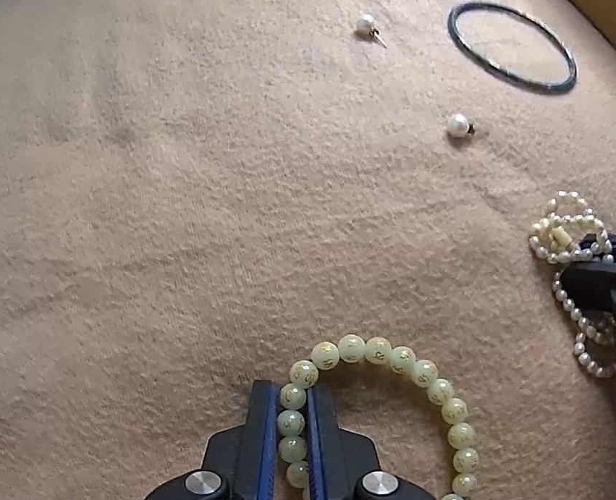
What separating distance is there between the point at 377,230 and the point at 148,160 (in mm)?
82

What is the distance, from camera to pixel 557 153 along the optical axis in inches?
6.36

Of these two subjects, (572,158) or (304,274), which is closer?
(304,274)

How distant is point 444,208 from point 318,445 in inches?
3.56

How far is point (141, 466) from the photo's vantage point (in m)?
0.11

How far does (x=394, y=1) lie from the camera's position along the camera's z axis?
0.648 ft

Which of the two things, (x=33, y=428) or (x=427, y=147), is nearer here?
(x=33, y=428)

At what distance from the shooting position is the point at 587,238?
136 millimetres

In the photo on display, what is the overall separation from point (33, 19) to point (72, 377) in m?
0.20

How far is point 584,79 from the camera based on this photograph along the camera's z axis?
18.6 cm

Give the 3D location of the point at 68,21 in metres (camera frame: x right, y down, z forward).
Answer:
(-0.122, -0.122, 0.185)

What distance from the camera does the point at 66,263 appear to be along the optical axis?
0.13 meters

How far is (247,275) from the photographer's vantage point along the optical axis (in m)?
0.13

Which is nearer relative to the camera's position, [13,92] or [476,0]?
[13,92]

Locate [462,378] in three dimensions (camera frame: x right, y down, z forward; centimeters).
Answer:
(4.6, 3.8, 12.3)

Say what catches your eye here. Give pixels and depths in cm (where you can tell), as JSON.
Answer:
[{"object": "thin dark bangle", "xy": [511, 46]}, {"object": "cloth", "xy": [32, 231], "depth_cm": 13.4}, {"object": "bunched pearl strand", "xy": [572, 231]}, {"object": "pale green bead bracelet", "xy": [401, 366]}]

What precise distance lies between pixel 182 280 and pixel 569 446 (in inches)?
5.28

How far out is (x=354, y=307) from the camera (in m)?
0.13
